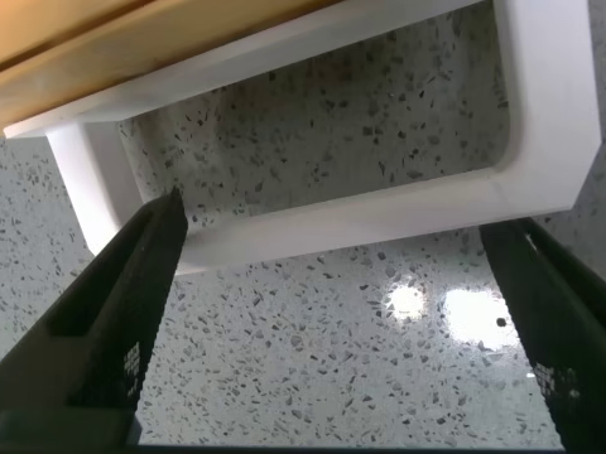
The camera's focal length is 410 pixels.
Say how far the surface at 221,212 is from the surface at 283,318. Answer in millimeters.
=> ~50 millimetres
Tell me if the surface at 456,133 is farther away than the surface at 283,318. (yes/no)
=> no
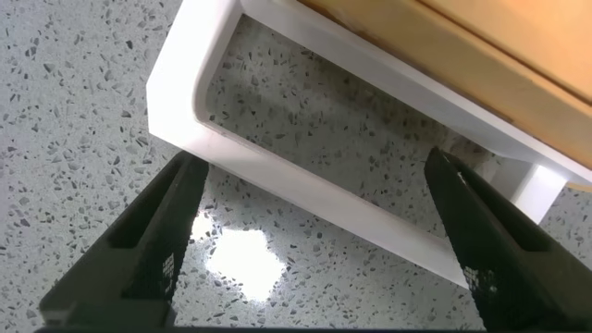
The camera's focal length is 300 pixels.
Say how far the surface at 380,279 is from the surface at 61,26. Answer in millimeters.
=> ~190 millimetres
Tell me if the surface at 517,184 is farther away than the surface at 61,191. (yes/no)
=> no
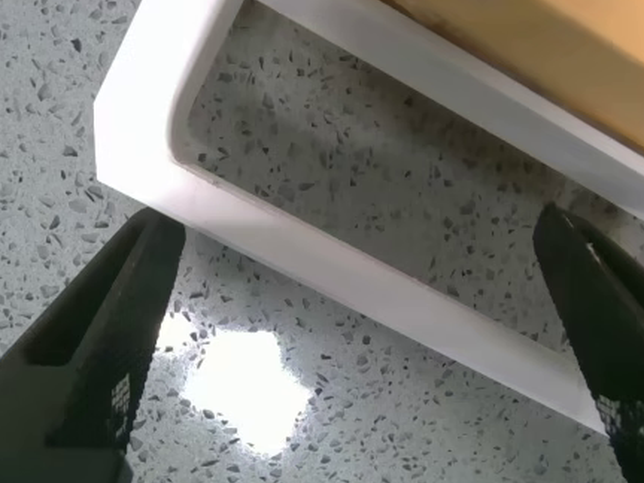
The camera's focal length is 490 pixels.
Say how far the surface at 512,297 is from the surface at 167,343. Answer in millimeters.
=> ~111 millimetres
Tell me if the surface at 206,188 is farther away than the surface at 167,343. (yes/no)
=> no
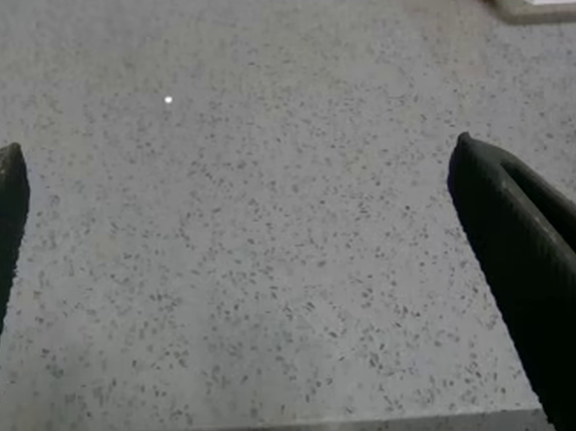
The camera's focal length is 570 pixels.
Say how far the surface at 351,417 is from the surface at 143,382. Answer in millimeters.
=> ~94 millimetres
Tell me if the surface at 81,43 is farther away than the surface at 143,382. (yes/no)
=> yes
